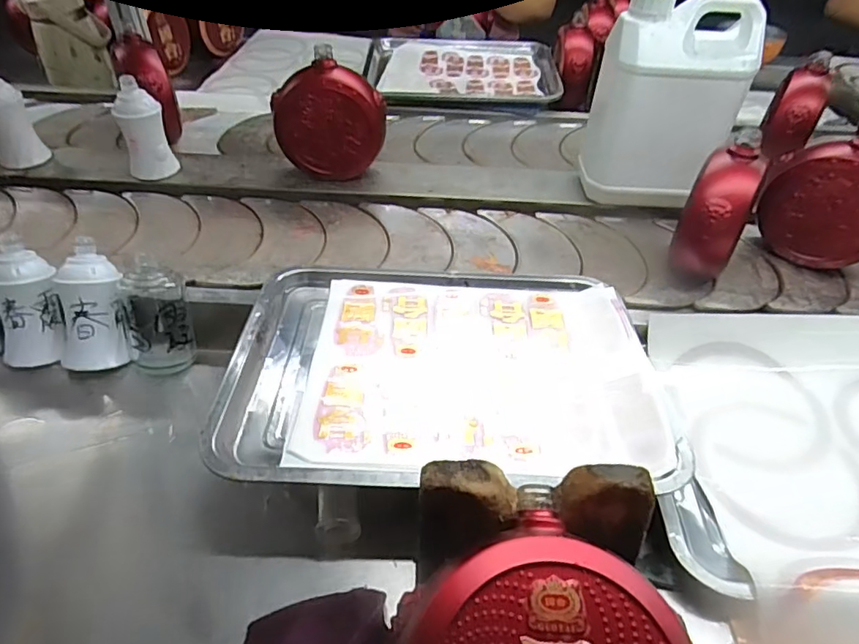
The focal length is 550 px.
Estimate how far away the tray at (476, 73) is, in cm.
103.5
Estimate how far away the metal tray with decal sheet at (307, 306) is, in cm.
46.2
